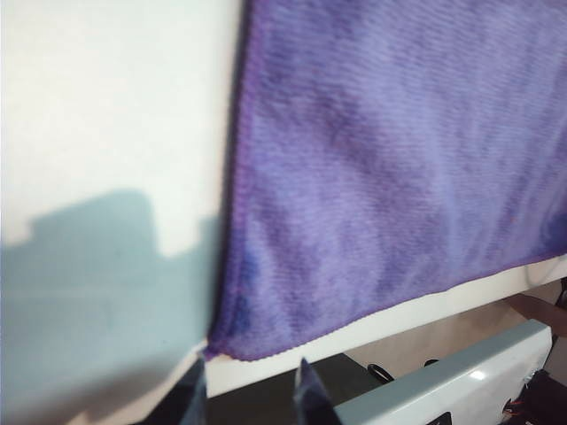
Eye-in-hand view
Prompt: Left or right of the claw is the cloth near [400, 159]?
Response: right

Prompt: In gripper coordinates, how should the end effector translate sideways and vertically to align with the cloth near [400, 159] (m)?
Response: 0.050 m right, then 0.024 m up

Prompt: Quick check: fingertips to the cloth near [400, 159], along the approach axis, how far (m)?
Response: 0.078 m

